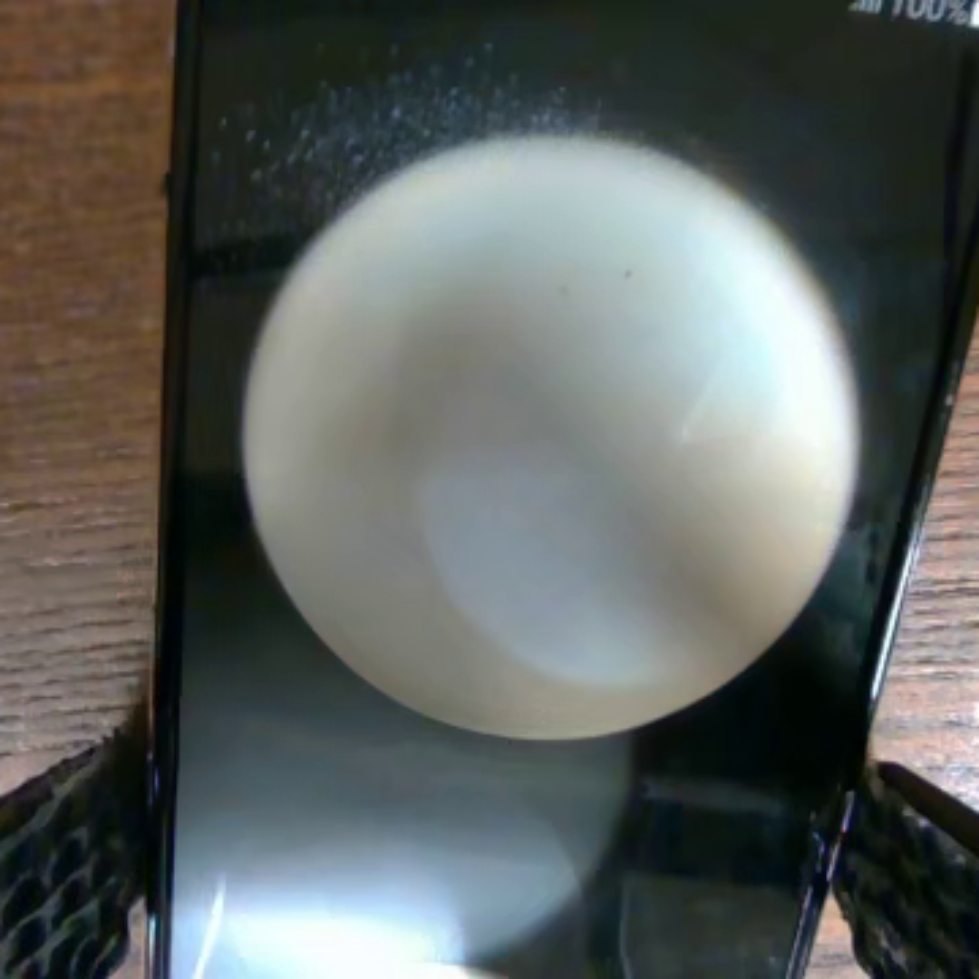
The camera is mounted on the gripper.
| lateral correction for the phone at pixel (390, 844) | Left by 1.2 centimeters |
